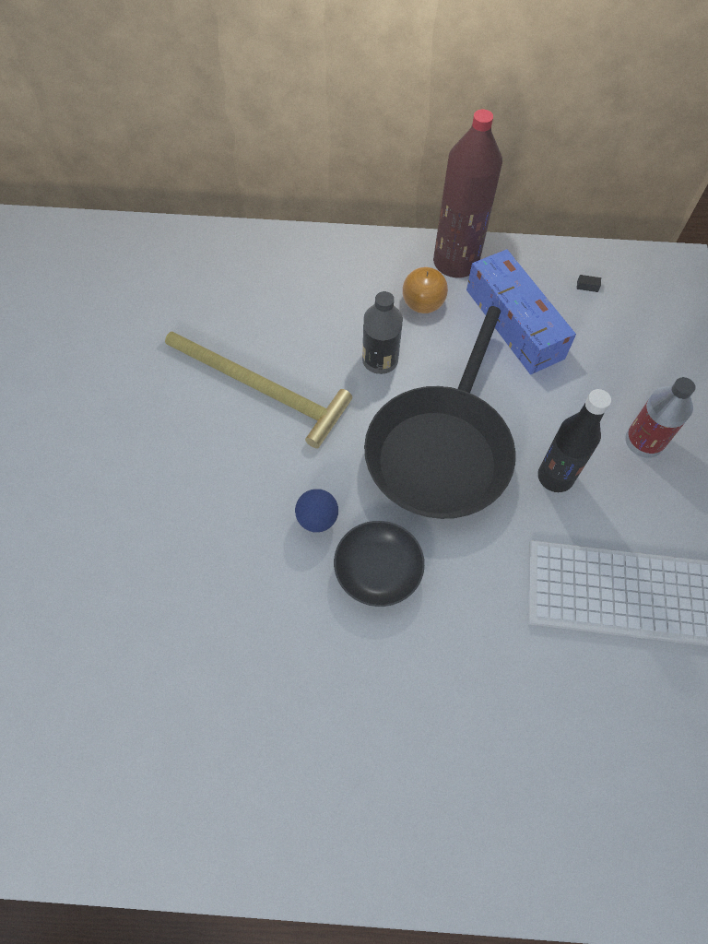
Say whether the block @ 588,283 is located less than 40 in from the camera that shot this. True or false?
False.
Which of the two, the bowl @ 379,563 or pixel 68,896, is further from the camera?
The bowl @ 379,563.
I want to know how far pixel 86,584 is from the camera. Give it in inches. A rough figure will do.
44 in.
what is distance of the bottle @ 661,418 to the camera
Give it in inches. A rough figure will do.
44 in.
